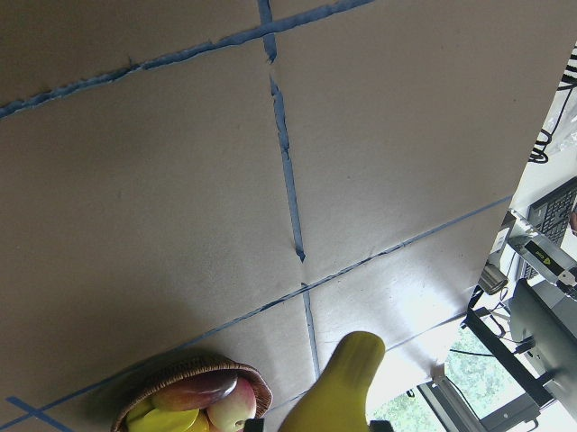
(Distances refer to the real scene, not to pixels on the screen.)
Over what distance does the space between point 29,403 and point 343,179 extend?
48.4 cm

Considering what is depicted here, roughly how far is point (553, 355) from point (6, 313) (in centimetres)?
108.0

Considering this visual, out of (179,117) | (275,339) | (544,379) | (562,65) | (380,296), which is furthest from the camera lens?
(544,379)

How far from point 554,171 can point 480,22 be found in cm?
65.5

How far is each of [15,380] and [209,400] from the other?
0.240 metres

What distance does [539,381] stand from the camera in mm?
1058

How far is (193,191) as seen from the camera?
41.6cm

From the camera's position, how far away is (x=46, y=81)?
0.965 feet

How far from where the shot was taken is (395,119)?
0.472 meters

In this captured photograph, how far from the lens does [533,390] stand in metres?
1.045

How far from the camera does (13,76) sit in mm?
284

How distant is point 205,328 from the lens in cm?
58.4

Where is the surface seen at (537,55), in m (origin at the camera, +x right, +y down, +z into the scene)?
(0.301, -0.198, 0.504)

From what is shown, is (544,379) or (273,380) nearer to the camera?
(273,380)

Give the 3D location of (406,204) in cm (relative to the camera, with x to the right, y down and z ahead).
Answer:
(16.7, -1.9, 59.7)

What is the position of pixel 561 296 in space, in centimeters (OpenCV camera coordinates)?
(61.7, 17.7, 94.6)

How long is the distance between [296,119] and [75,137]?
19.6cm

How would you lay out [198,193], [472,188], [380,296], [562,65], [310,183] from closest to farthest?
[198,193]
[310,183]
[562,65]
[472,188]
[380,296]

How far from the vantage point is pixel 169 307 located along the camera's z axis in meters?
0.521

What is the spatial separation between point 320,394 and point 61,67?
277 mm

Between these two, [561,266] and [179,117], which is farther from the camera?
[561,266]

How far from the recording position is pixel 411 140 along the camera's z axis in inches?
20.04

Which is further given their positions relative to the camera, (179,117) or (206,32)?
(179,117)
